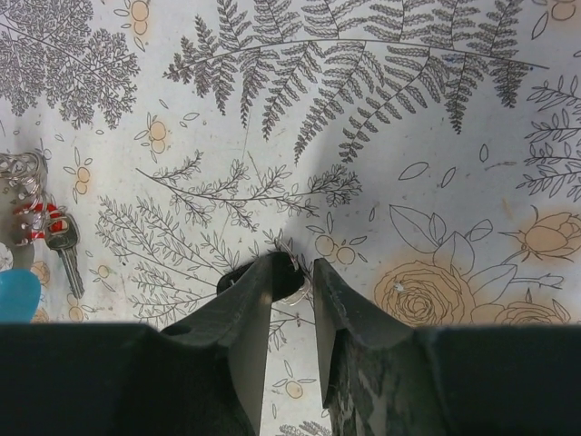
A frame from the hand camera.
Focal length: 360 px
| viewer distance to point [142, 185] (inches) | 8 |
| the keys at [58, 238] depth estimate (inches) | 9 |
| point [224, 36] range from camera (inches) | 6 |
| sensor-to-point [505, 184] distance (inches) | 5 |
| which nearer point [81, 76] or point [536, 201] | point [536, 201] |
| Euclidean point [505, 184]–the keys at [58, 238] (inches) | 9 |
